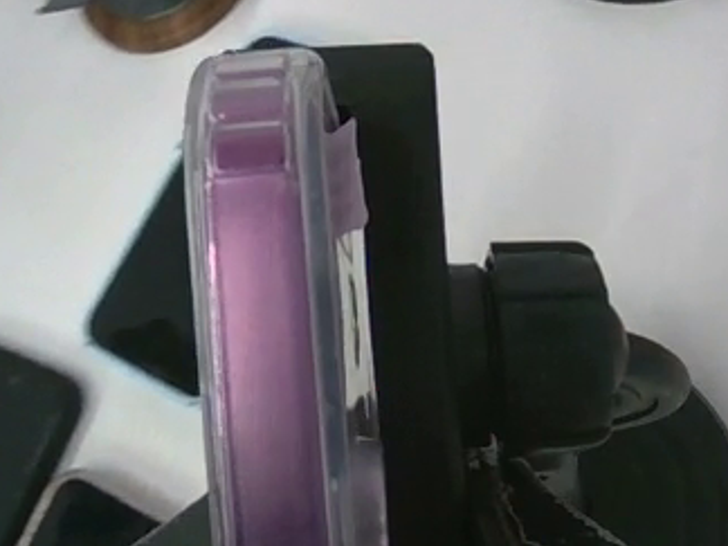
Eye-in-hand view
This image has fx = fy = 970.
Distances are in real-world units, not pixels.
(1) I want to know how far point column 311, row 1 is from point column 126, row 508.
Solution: 8.7 inches
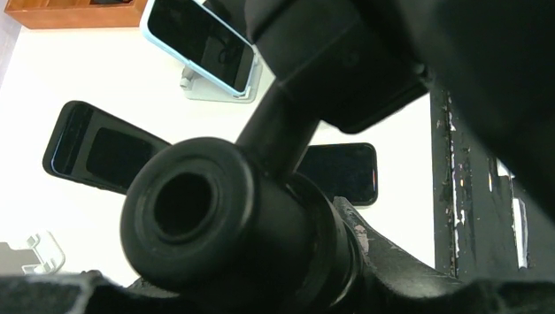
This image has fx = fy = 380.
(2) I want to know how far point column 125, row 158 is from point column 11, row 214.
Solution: 11.7 inches
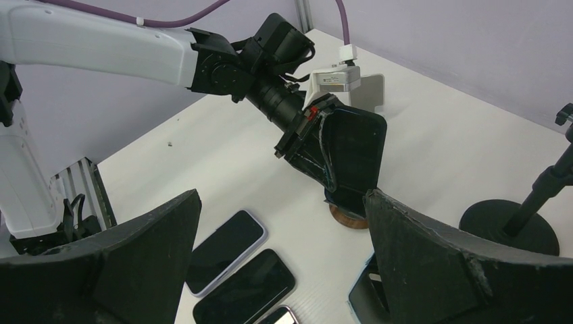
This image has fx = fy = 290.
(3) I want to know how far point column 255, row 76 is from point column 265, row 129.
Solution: 10.2 inches
